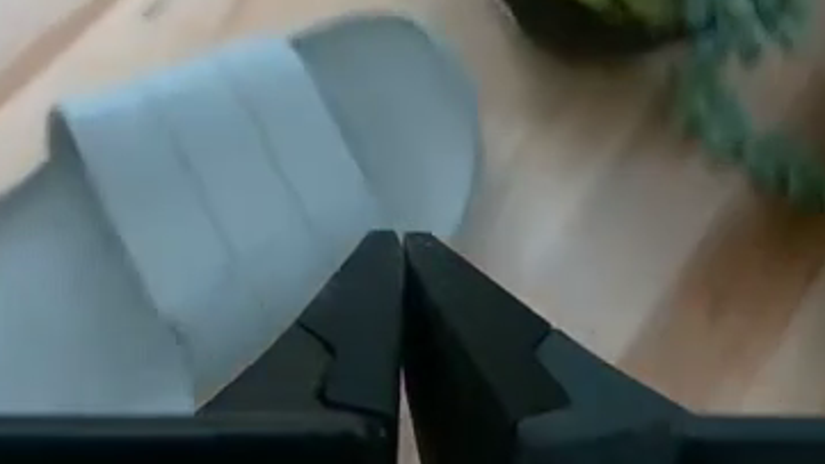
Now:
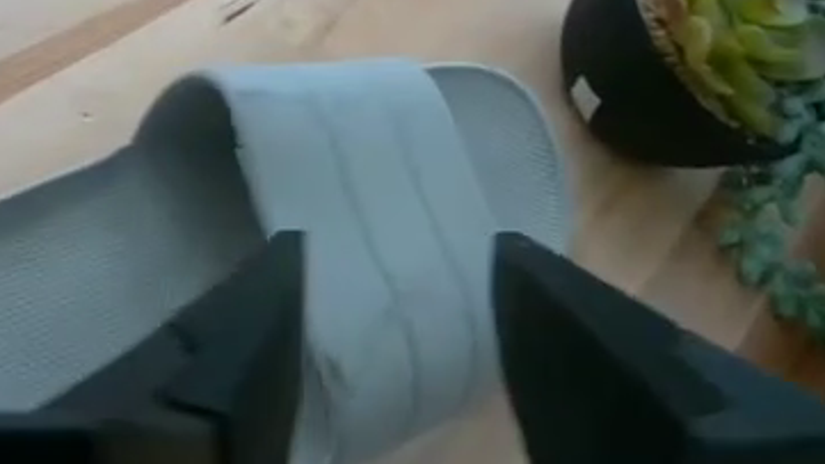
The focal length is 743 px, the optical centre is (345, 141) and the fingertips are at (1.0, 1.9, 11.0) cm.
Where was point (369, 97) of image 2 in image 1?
[218, 91]
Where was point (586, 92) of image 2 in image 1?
[504, 7]
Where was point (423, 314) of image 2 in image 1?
[272, 273]
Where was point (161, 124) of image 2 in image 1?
[62, 143]
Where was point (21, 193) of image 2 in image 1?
out of view
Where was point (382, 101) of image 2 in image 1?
[234, 92]
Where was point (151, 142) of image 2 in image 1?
[64, 157]
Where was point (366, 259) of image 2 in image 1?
[214, 241]
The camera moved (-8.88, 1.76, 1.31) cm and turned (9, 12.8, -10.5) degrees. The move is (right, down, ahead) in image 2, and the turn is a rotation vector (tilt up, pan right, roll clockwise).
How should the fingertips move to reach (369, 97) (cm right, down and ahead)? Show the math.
Match in image 1: (218, 91)
Lens distortion: small
Without the rotation = (218, 91) rotated by (-9, -12.8, 10.5) degrees = (39, 169)
Shift in x = 39 - 369 = -330 px
Pixels from centre = 39 - 345 = -306 px
Depth = (focal length · move right - pixels from centre · move ahead) / shift = (743 · (-8.88) - (-306) · 1.31) / (-330) = (-6597.84 - (-400.86)) / (-330) = -6196.98 / (-330) = 18.8 cm
Right of the camera = (x - centre x) · depth / focal length = (369 - 345) · 18.8 / 743 = 0.6 cm
Down from the camera = (y - centre y) · depth / focal length = (97 - 141) · 18.8 / 743 = -1.1 cm
From the fingertips = (right, down, depth) - fingertips = (0.6, -1.1, 18.8) - (1.0, 1.9, 11.0) = (-0.4, -3.0, 7.8) cm
Between the fingers? no
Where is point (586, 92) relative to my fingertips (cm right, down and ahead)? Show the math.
Match in image 1: (504, 7)
Lens distortion: small
Without the rotation = (504, 7) rotated by (-9, -12.8, 10.5) degrees = (346, 142)
Shift in x = 346 - 586 = -240 px
Pixels from centre = 346 - 345 = 1 px
Depth = (focal length · move right - pixels from centre · move ahead) / shift = (743 · (-8.88) - 1 · 1.31) / (-240) = (-6597.84 - 1.31) / (-240) = -6599.15 / (-240) = 27.5 cm
Right of the camera = (x - centre x) · depth / focal length = (586 - 345) · 27.5 / 743 = 8.9 cm
Down from the camera = (y - centre y) · depth / focal length = (92 - 141) · 27.5 / 743 = -1.8 cm
From the fingertips = (right, down, depth) - fingertips = (8.9, -1.8, 27.5) - (1.0, 1.9, 11.0) = (7.9, -3.7, 16.5) cm
Between the fingers? no
